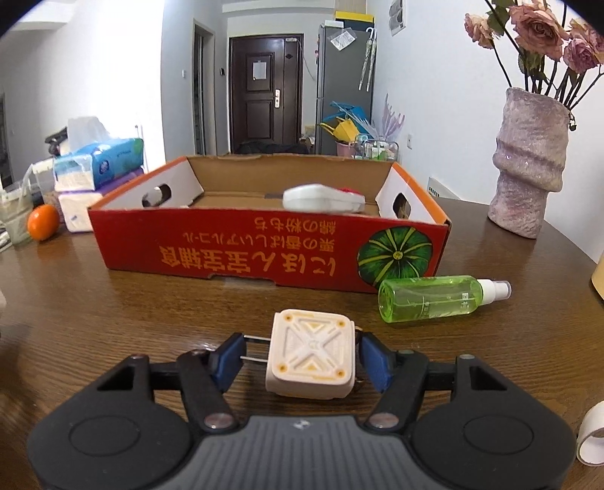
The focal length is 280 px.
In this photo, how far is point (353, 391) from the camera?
152mm

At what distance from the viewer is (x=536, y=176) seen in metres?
0.29

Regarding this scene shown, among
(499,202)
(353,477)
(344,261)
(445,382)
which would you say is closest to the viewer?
(353,477)

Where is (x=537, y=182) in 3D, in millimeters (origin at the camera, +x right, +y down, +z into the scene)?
(350, -135, 295)

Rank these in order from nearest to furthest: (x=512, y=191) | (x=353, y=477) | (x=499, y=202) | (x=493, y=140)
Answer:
(x=353, y=477), (x=512, y=191), (x=499, y=202), (x=493, y=140)

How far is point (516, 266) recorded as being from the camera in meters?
0.28

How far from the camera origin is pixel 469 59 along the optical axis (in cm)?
72.5

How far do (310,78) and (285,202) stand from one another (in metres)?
4.49

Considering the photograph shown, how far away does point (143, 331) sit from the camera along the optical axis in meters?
0.18

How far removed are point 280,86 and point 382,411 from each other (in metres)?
4.63

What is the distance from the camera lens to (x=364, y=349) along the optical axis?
0.400ft

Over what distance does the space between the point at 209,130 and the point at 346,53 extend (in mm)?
2091

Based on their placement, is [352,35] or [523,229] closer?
[523,229]

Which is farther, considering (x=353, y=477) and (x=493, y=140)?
(x=493, y=140)

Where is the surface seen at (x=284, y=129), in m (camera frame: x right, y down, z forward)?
(-0.303, -2.257, 4.041)

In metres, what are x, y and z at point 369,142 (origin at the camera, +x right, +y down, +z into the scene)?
(0.457, -0.893, 1.752)

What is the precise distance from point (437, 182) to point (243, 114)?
3769 millimetres

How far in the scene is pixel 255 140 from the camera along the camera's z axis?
4.15 meters

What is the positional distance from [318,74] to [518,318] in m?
2.86

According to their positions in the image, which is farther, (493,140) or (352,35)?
(352,35)

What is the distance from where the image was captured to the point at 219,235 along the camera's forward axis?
0.21 meters

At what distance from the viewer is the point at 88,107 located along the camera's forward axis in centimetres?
183.9

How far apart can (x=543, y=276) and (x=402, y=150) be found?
1.65 meters
